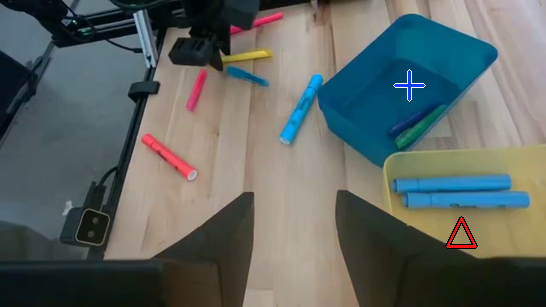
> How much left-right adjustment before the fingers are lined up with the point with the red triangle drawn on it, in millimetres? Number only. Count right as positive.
+197
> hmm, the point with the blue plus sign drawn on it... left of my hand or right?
right
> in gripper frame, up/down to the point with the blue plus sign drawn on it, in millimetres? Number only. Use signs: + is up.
+11
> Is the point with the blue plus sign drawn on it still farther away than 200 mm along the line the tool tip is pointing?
Yep
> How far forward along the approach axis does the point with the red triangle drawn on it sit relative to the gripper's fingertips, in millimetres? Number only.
156
